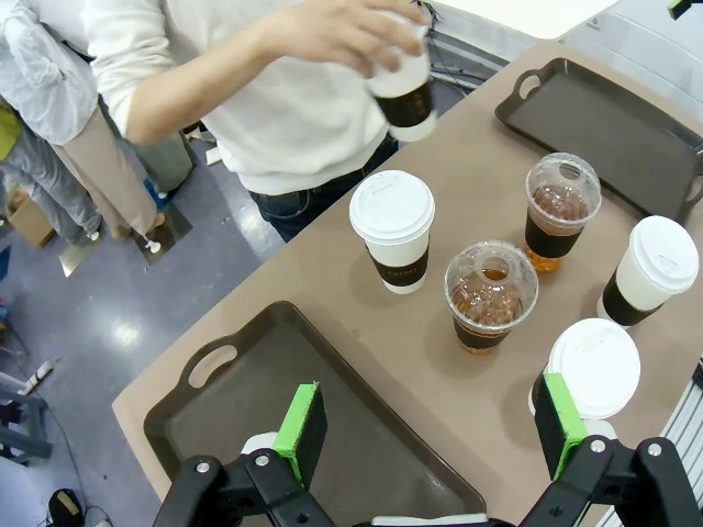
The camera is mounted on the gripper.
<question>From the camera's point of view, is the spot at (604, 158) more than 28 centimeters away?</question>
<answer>yep</answer>
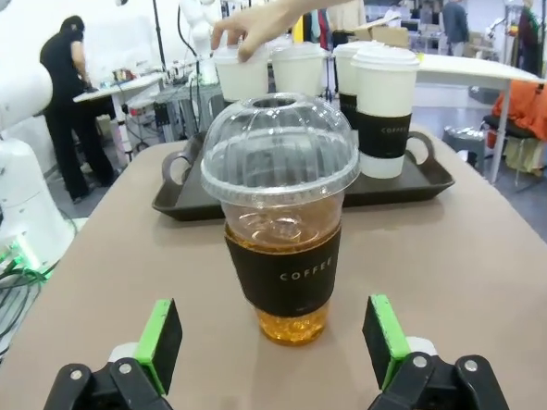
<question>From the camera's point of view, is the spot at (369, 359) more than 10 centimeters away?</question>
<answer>yep</answer>
